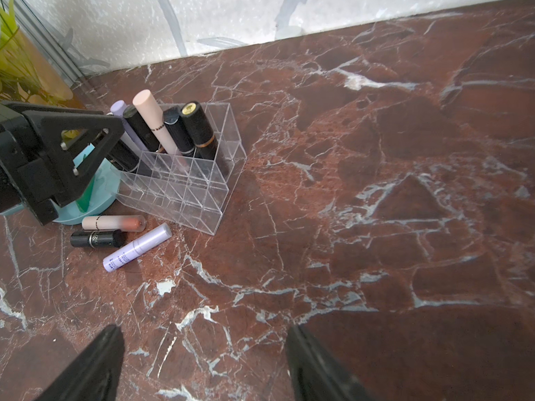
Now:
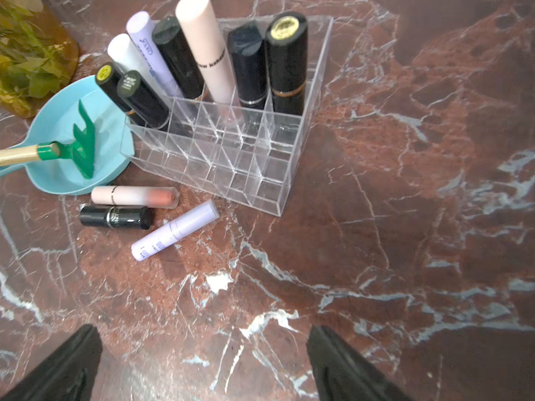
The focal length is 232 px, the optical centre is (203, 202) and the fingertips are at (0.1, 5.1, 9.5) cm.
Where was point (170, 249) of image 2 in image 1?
[133, 263]
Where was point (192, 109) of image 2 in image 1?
[154, 158]
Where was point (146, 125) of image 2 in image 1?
[123, 169]
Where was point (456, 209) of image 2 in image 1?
[329, 225]
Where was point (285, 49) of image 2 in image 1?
[190, 119]
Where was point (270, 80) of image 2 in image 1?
[193, 138]
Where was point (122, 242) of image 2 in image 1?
[99, 260]
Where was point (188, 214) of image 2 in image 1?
[147, 234]
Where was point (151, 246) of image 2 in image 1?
[117, 259]
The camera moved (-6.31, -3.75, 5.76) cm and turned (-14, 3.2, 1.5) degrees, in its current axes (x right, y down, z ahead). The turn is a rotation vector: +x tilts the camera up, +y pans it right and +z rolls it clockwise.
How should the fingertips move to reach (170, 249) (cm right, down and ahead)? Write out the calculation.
Match in image 1: (133, 263)
Lens distortion: small
Corrected for the turn = (133, 263) rotated by (14, -3.2, -1.5) degrees = (122, 207)
Shift in x = 122 - 170 = -48 px
Pixels from centre = 122 - 203 = -81 px
Depth = (focal length * move right - pixels from centre * move ahead) / shift = (232 * (-6.31) - (-81) * 5.76) / (-48) = (-1463.92 - (-466.56)) / (-48) = -997.36 / (-48) = 20.8 cm
Right of the camera ≈ -2.9 cm
Down from the camera ≈ 4.0 cm
Offset = (right, down, depth) - fingertips = (-2.9, 4.0, 20.8) - (0.1, 5.1, 9.5) = (-3.0, -1.1, 11.3) cm
Between the fingers? no
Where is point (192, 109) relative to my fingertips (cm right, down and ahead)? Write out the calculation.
Match in image 1: (154, 158)
Lens distortion: small
Corrected for the turn = (154, 158) rotated by (14, -3.2, -1.5) degrees = (134, 96)
Shift in x = 134 - 192 = -58 px
Pixels from centre = 134 - 203 = -69 px
Depth = (focal length * move right - pixels from centre * move ahead) / shift = (232 * (-6.31) - (-69) * 5.76) / (-58) = (-1463.92 - (-397.44)) / (-58) = -1066.48 / (-58) = 18.4 cm
Right of the camera ≈ -0.8 cm
Down from the camera ≈ -6.8 cm
Offset = (right, down, depth) - fingertips = (-0.8, -6.8, 18.4) - (0.1, 5.1, 9.5) = (-0.9, -11.9, 8.9) cm
Between the fingers? no
